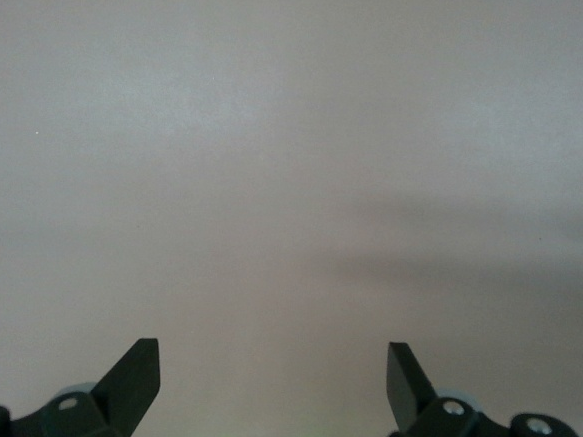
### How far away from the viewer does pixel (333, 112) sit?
57.6 cm.

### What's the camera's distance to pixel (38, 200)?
61.6 cm.

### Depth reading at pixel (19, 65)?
58.0 cm.

